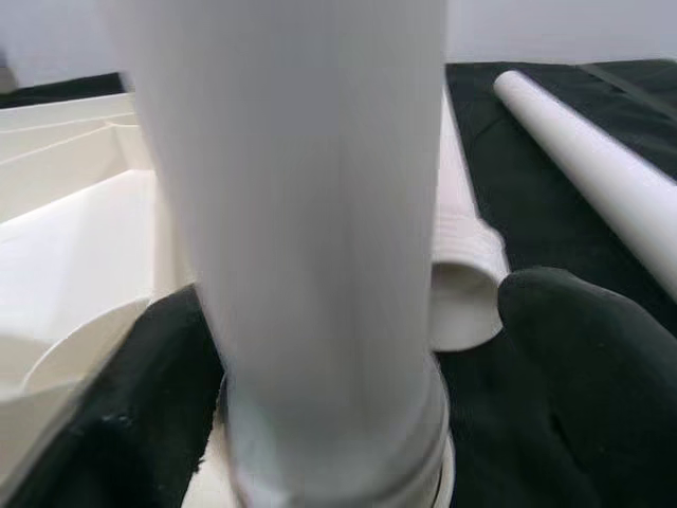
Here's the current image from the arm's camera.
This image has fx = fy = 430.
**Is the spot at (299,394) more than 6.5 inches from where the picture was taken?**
No

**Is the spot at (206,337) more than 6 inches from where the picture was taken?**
No

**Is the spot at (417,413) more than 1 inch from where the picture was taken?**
Yes

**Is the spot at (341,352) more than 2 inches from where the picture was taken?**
Yes

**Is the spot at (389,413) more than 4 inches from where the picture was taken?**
No

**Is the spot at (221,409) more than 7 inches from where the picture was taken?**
No

